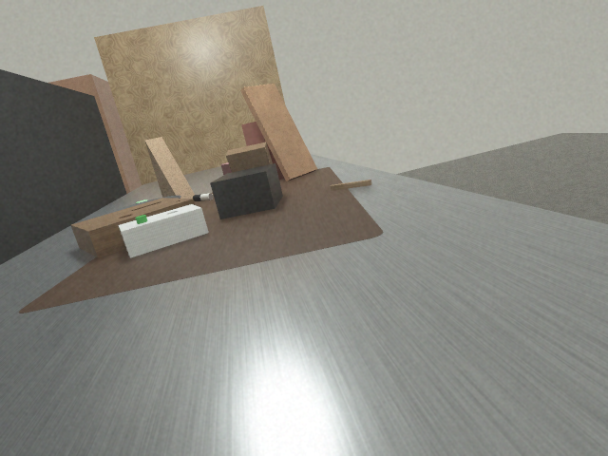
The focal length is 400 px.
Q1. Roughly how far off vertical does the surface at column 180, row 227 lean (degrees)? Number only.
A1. 0

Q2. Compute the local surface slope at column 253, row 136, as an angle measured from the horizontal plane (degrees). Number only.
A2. 90

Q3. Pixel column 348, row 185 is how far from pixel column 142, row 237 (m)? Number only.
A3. 0.312

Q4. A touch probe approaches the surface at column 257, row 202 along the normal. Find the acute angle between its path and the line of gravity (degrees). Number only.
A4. 90

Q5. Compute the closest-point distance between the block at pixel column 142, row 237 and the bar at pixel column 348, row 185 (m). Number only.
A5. 0.211

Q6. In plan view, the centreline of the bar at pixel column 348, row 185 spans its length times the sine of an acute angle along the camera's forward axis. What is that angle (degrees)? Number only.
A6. 23

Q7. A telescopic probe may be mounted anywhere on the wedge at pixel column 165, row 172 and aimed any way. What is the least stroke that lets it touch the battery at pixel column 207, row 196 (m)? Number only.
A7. 0.042

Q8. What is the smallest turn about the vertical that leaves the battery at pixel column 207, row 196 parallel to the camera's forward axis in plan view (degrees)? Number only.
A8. 53

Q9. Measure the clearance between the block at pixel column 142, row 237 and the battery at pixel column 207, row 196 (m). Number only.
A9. 0.247

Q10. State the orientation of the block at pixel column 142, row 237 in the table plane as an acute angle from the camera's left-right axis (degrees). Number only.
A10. 28

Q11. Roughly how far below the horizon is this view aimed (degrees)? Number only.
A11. 15

